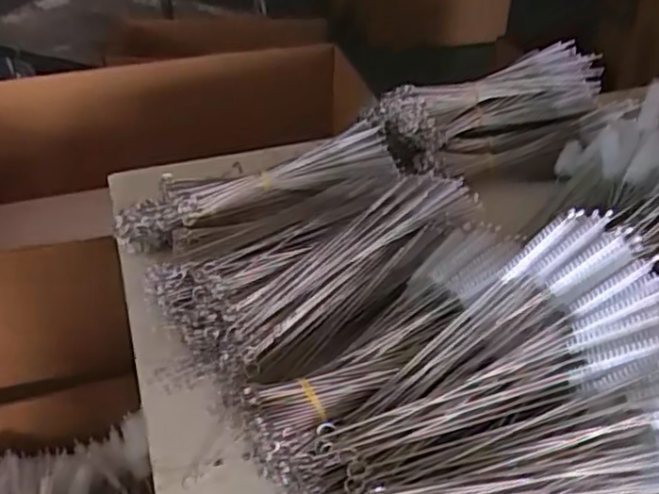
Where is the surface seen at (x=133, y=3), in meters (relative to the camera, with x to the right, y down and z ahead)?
(-0.705, -0.876, 2.472)

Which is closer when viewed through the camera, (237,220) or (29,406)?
(237,220)

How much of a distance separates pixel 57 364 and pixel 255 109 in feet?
1.737

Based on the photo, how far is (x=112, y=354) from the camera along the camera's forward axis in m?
0.828

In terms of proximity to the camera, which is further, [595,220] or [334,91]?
[334,91]

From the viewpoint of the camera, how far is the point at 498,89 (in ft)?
2.135

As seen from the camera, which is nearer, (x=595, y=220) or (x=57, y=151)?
(x=595, y=220)

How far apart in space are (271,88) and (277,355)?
73.8 cm

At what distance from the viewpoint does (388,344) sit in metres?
0.417

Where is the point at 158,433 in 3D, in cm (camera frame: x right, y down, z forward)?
(-10.5, 11.4, 42.3)

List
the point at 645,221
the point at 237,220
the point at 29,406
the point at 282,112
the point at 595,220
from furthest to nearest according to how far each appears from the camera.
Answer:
the point at 282,112
the point at 29,406
the point at 237,220
the point at 645,221
the point at 595,220

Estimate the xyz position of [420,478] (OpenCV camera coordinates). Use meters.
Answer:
(0.046, 0.119, 0.353)

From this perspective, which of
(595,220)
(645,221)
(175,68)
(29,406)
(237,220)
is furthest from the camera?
(175,68)

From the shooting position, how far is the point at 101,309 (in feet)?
2.559

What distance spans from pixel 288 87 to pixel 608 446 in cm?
86.3

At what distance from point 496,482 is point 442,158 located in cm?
33.4

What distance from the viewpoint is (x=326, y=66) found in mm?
1074

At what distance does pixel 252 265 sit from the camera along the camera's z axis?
1.578ft

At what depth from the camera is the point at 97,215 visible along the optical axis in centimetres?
117.6

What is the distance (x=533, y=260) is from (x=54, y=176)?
3.049 feet

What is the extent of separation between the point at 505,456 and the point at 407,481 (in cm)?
5.1

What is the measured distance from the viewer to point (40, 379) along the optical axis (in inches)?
32.26

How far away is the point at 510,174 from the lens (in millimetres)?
619
